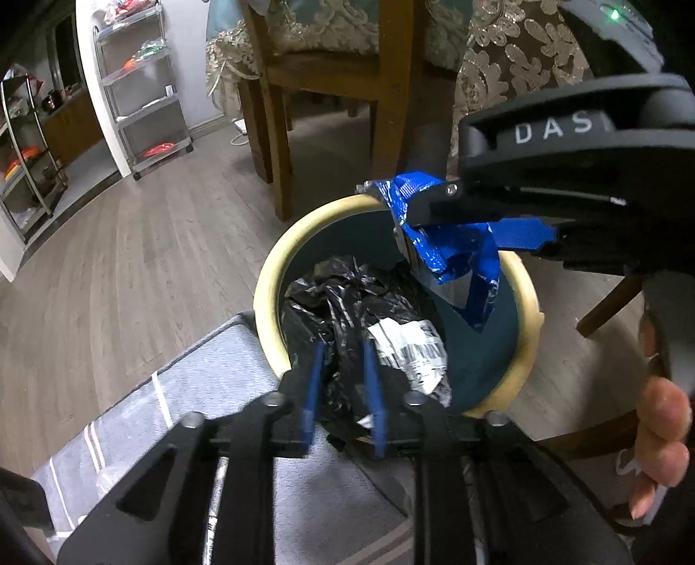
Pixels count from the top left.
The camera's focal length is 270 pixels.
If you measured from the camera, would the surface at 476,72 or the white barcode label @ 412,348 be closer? white barcode label @ 412,348
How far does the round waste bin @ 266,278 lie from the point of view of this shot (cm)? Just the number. 22.7
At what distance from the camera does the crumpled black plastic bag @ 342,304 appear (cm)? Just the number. 12.8
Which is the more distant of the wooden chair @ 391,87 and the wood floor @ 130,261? wood floor
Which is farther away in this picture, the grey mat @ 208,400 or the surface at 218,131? surface at 218,131
